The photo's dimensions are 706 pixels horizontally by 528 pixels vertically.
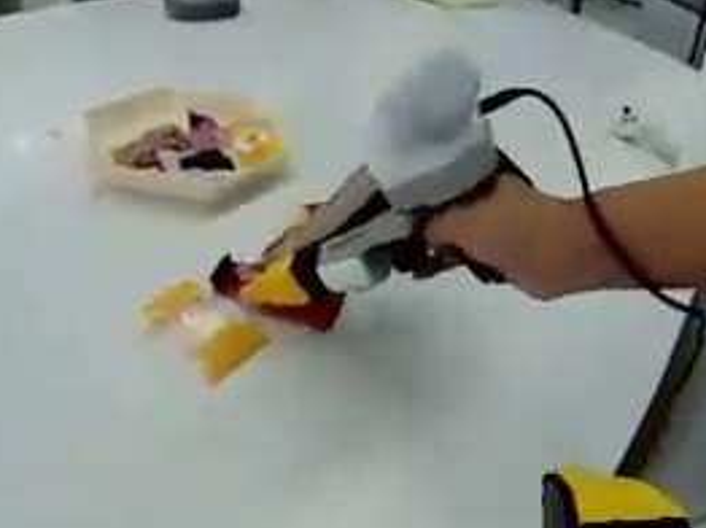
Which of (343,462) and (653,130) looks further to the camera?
(653,130)

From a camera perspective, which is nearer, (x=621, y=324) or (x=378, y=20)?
(x=621, y=324)

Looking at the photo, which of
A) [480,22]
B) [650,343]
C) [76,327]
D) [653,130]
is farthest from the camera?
[480,22]

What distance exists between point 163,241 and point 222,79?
0.376 meters

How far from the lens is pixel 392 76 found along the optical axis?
2.776 ft

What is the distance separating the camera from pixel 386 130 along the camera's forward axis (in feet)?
0.952

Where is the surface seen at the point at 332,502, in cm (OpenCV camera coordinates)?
(-0.6, 13.0, 29.6)

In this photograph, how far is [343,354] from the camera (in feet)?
1.264

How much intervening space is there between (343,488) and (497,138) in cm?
54.8

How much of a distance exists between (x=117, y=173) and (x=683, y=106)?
1.226 metres

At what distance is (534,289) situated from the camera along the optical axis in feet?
1.046

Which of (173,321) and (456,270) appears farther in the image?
(456,270)

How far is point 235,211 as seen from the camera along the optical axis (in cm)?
49.3

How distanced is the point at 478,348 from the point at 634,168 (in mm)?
509

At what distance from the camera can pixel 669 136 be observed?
0.853 meters

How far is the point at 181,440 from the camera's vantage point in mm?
306

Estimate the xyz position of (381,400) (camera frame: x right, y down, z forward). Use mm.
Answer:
(20, 86, 360)

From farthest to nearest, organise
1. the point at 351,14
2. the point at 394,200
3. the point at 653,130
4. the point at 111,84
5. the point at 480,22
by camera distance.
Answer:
the point at 480,22 → the point at 351,14 → the point at 653,130 → the point at 111,84 → the point at 394,200

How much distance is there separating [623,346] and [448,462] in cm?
21.2

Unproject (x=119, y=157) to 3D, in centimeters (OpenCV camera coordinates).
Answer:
(-22.0, -10.1, 50.6)

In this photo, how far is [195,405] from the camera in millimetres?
326

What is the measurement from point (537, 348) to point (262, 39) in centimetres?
71.6

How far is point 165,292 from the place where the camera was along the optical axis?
37.3 cm
